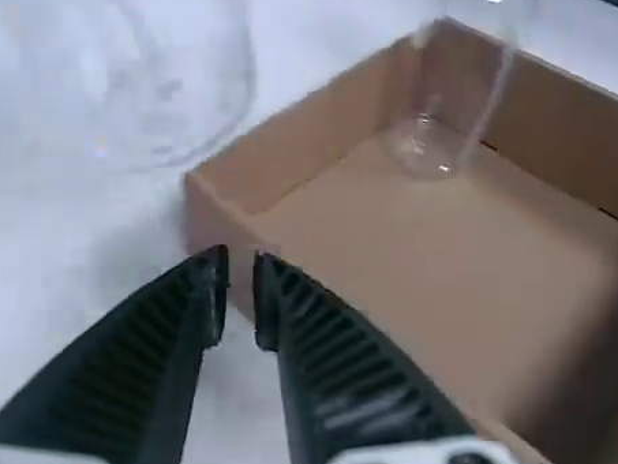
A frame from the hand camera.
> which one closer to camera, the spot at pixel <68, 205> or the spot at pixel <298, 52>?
The spot at pixel <68, 205> is closer to the camera.
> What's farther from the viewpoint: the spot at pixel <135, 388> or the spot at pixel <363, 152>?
I think the spot at pixel <363, 152>.
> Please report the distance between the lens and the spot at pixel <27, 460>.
Depth: 76 mm.
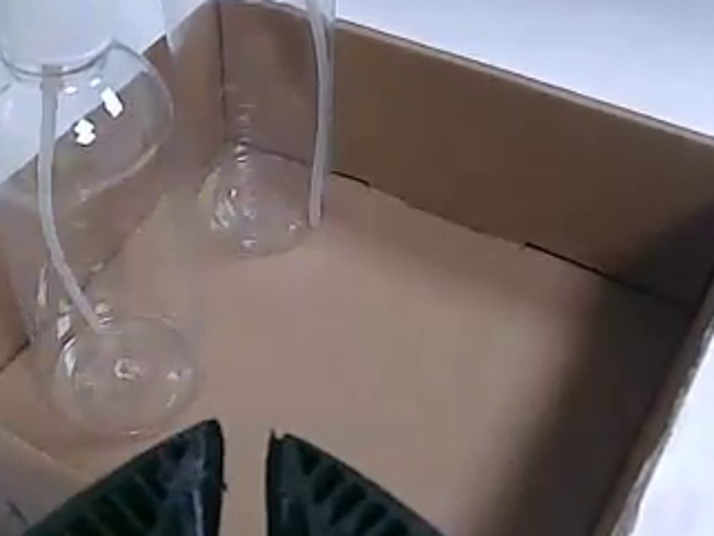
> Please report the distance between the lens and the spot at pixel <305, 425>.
Depth: 262 mm.
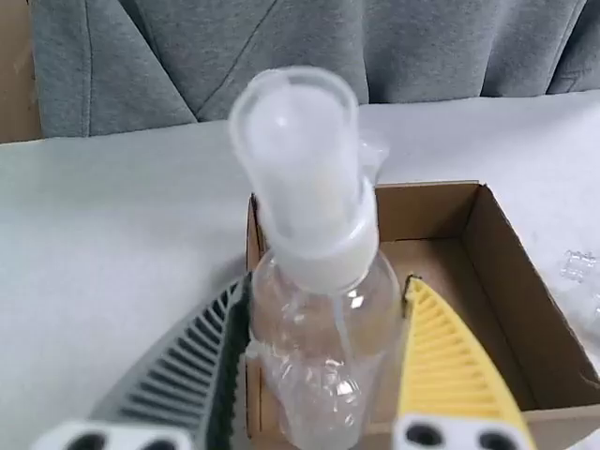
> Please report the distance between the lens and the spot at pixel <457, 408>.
Depth: 80 mm.
